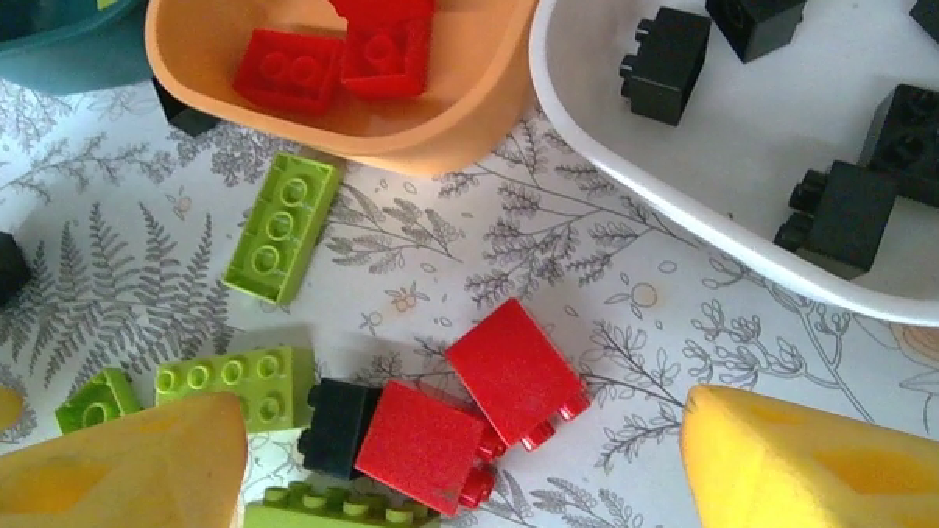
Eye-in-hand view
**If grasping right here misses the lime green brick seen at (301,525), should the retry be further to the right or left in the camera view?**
left

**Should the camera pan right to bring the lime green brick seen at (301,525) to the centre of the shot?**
no

